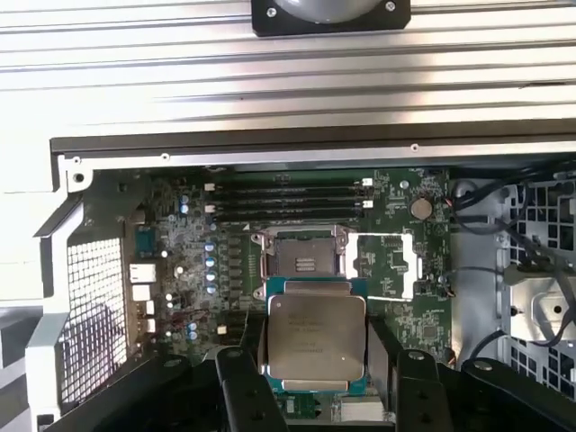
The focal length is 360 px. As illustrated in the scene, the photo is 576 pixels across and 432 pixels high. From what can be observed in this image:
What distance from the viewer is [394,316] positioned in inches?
13.86

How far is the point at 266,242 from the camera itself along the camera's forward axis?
346mm

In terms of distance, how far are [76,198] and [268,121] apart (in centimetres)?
12.3

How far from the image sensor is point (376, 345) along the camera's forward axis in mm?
137

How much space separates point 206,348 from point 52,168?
22.7 cm

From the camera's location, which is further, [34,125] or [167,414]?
[34,125]

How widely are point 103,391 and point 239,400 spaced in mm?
36

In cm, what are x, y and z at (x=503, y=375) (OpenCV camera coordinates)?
(6.3, 4.6, 10.3)

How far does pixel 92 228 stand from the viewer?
0.820 ft

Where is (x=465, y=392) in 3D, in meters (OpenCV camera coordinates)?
(0.055, 0.054, 0.109)

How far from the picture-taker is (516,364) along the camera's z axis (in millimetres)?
351

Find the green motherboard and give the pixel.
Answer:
(181,271)

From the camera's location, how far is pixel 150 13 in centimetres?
18.7

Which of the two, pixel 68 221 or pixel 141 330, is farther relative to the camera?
pixel 141 330

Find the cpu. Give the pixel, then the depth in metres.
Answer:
(315,336), 0.158 metres

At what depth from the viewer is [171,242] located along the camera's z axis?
13.71 inches

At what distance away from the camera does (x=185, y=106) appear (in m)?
0.191

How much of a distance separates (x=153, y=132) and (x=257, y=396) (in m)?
0.155

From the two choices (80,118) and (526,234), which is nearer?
(80,118)
